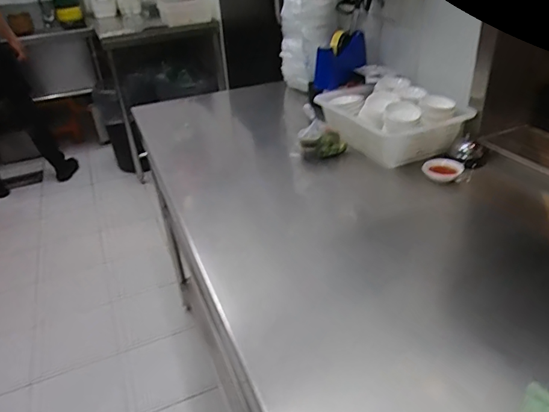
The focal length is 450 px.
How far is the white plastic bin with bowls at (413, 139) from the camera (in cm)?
103.2
